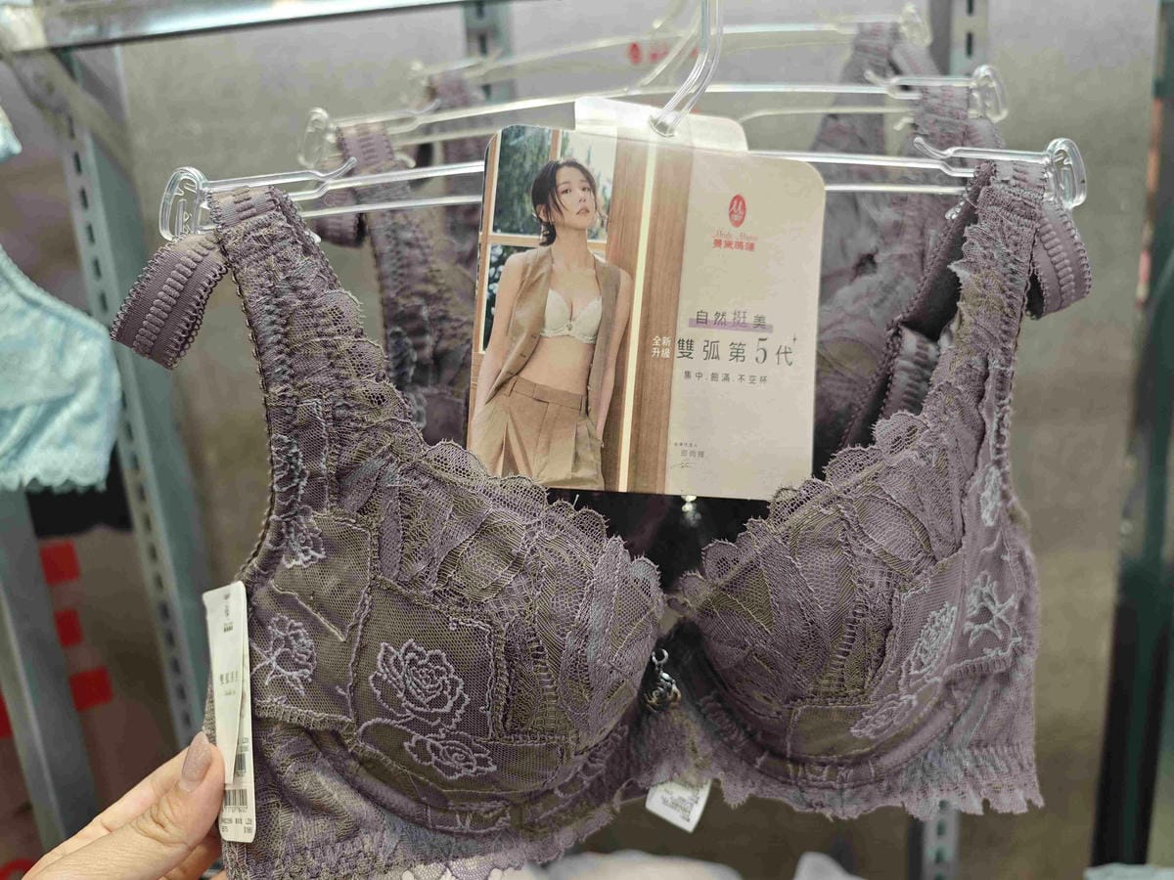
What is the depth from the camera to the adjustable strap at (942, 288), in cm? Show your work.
Opposite edges: (1017, 165), (866, 444)
Actual size across the line of sight: about 11.6 cm
Size in the image = sqrt((1017 - 866)^2 + (444 - 165)^2) = 317 px
Focal length: about 780 px
Depth = focal length * actual size / size in the image = 780 * 11.6 / 317 = 28.5 cm
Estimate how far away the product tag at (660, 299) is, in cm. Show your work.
Opposite edges: (644, 105), (644, 494)
Actual size across the line of sight: about 13.5 cm
Size in the image = 494 - 105 = 389 px
Depth = focal length * actual size / size in the image = 780 * 13.5 / 389 = 27.1 cm
